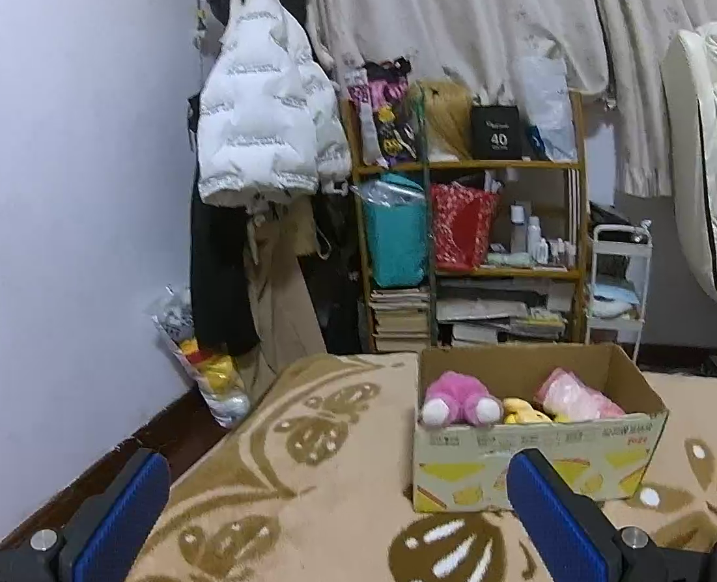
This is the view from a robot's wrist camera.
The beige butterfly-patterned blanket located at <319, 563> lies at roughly 293 millimeters from the camera.
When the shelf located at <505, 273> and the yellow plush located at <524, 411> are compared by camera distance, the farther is the shelf.
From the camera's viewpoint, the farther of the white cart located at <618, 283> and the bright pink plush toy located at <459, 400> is the white cart.
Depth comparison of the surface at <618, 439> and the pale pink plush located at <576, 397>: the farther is the pale pink plush located at <576, 397>.
